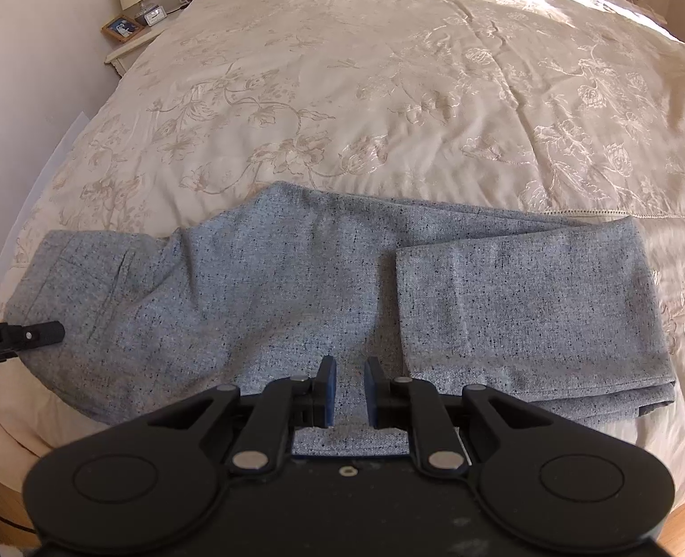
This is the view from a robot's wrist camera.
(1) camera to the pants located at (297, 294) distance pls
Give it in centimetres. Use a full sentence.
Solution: From the lens, the pants located at (297, 294) is about 25.9 cm away.
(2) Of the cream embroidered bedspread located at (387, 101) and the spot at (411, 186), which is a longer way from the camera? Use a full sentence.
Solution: Depth comparison of the cream embroidered bedspread located at (387, 101) and the spot at (411, 186): the farther is the cream embroidered bedspread located at (387, 101).
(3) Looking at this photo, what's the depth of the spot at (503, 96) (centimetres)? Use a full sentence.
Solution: The distance between the lens and the spot at (503, 96) is 34.4 cm.
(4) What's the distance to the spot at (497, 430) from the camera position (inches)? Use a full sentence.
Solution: The camera is separated from the spot at (497, 430) by 2.4 in.
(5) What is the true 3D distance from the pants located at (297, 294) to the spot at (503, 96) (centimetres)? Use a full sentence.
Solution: The direct distance between the pants located at (297, 294) and the spot at (503, 96) works out to 35.4 cm.
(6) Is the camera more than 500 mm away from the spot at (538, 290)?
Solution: no
